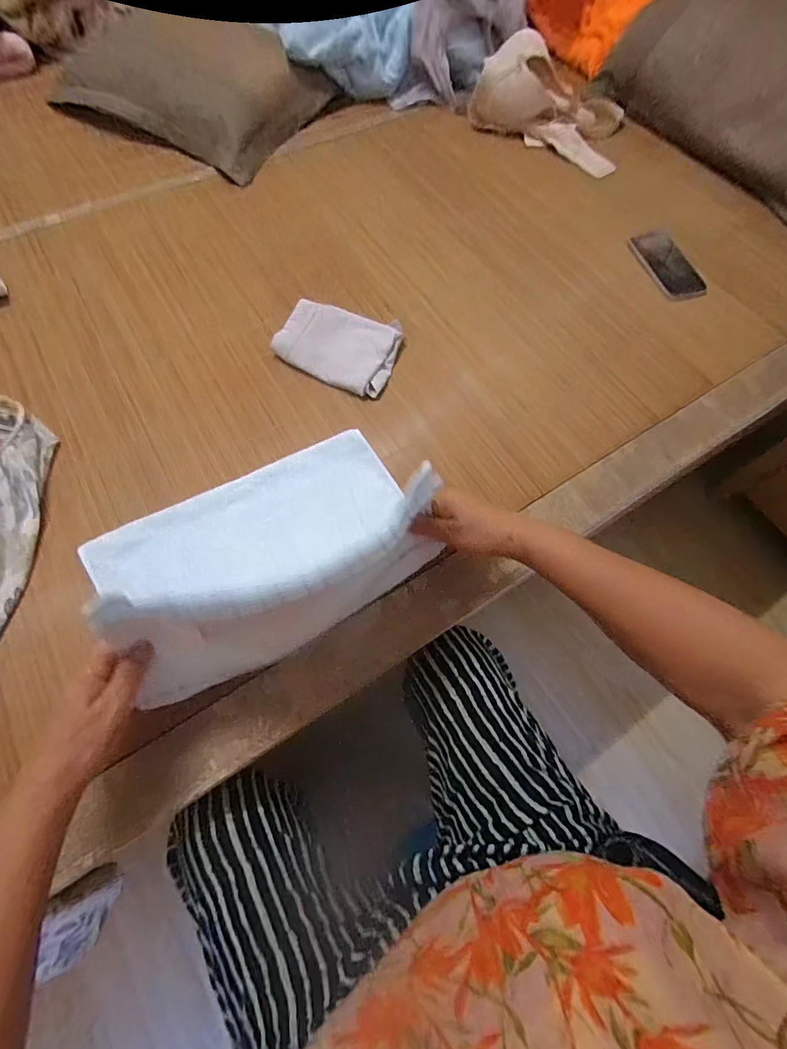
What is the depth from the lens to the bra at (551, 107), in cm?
83.7
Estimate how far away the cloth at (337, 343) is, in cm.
61.8
